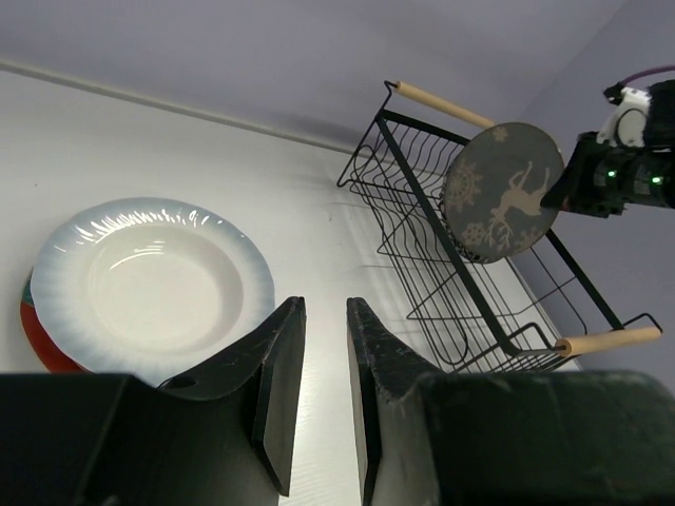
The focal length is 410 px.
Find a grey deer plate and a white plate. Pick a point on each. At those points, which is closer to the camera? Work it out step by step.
Grey deer plate: pixel (501, 190), depth ≈ 57.8 cm
White plate: pixel (148, 290), depth ≈ 42.0 cm
Depths: 42.0 < 57.8
Closer: white plate
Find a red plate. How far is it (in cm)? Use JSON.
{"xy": [37, 327], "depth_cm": 33.8}
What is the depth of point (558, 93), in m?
0.883
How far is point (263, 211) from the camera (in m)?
0.591
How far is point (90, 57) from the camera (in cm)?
57.5
